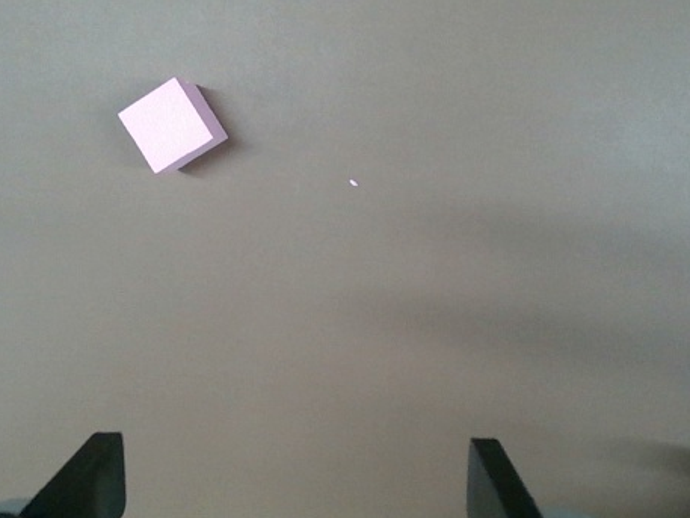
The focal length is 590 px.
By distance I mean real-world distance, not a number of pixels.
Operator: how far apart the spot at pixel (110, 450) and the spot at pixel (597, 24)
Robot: approx. 0.541 metres
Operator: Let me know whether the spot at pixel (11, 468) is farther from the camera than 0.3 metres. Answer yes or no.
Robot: yes
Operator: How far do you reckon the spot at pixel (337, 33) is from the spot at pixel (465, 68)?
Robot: approx. 0.122 metres
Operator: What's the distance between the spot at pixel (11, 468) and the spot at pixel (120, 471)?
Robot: approx. 0.605 metres
